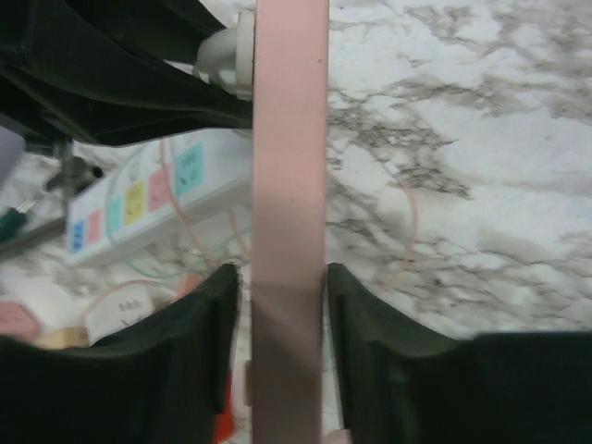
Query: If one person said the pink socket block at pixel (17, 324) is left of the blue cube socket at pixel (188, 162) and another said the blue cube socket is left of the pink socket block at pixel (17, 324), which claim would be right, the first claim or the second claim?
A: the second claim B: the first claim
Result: B
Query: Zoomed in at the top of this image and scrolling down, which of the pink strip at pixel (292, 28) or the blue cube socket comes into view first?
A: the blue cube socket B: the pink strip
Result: B
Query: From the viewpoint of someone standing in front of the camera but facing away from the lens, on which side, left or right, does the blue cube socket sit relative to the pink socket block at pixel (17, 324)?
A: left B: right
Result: B
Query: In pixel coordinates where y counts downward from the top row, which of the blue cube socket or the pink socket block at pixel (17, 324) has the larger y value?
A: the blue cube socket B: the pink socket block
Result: B
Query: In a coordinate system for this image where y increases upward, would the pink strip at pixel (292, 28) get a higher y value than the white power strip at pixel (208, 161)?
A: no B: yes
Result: B
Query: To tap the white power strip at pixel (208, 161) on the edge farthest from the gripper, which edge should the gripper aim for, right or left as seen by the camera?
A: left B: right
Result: A
